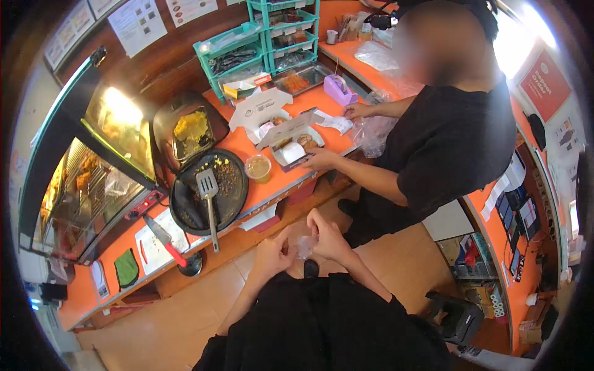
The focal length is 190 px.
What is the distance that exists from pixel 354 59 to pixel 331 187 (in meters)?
1.001

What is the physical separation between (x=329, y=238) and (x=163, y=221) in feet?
2.280

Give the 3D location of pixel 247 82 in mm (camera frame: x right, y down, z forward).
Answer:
(-255, -531, 785)

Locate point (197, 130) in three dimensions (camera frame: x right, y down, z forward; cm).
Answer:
(-49.9, -30.1, 79.0)

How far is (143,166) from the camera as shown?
535 millimetres

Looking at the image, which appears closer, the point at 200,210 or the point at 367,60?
the point at 200,210

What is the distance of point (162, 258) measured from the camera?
23.22 inches

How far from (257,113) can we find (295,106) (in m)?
0.211

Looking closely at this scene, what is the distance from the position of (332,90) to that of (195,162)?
708mm

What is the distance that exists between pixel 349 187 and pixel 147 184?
50.67 inches

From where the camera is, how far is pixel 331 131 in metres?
0.783

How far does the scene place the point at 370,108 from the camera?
66.1 cm

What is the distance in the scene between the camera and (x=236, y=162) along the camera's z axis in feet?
2.274

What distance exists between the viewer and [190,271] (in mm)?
1134

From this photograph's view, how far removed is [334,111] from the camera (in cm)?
84.2

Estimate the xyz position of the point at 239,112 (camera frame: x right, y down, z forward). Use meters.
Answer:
(-0.238, -0.310, 0.673)

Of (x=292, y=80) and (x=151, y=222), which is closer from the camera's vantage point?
(x=151, y=222)

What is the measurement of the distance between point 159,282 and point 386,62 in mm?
2106

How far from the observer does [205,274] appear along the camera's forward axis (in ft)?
3.887

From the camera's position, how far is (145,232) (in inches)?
24.83

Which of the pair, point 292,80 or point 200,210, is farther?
point 292,80
